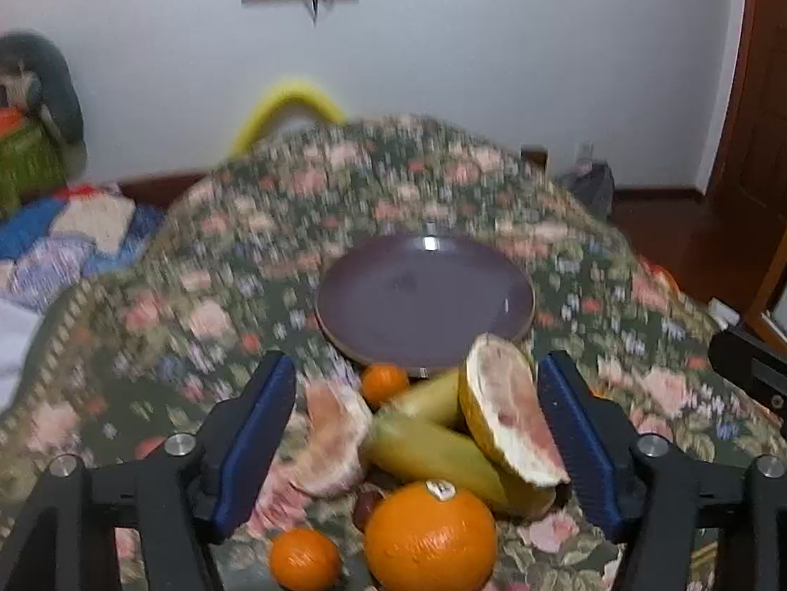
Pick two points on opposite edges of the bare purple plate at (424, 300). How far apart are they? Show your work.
True size: about 19.0 cm
Opposite edges: (315, 305), (534, 305)
Size in the image = 534 - 315 = 219 px
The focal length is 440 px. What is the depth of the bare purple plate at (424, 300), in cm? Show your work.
Distance from the camera = focal length * true size / size in the image = 440 * 19.0 / 219 = 38.2 cm
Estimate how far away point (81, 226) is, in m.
0.773
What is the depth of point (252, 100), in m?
1.427
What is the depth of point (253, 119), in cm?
144.1
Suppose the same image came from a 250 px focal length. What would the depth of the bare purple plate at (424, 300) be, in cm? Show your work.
Distance from the camera = focal length * true size / size in the image = 250 * 19.0 / 219 = 21.7 cm
